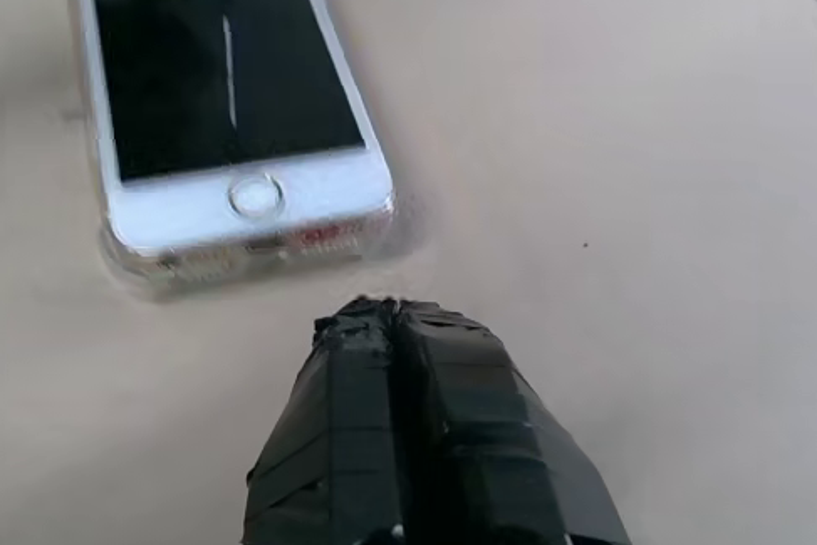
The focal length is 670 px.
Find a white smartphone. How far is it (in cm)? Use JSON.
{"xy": [240, 165], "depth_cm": 14.4}
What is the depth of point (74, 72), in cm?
16.4
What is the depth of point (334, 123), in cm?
15.3
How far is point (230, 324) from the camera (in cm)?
13.6
